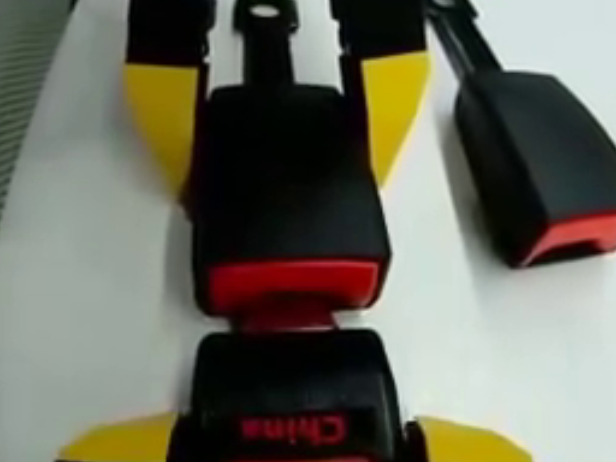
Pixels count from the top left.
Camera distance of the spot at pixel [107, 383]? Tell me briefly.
Around 134 mm.
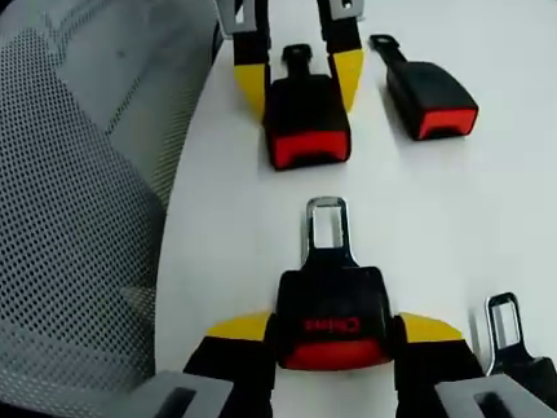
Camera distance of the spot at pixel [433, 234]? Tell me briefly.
Around 138 mm.
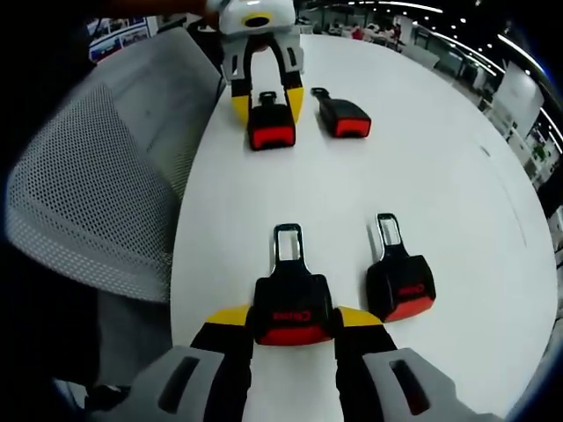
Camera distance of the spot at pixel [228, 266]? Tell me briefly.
Around 140 mm.
